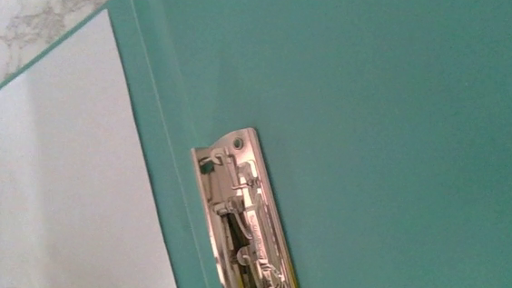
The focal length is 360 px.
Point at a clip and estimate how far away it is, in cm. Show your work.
Pixel: (252, 243)
Endpoints: (213, 251), (282, 232)
Size in the image = √((282 − 213)² + (251 − 232)²) = 72 px
Physical size ≈ 3.3 cm
Distance = focal length × physical size ÷ size in the image = 360 × 3.3 ÷ 72 = 16.5 cm
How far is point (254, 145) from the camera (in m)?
0.16
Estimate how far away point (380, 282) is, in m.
0.14
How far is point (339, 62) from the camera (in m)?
0.15
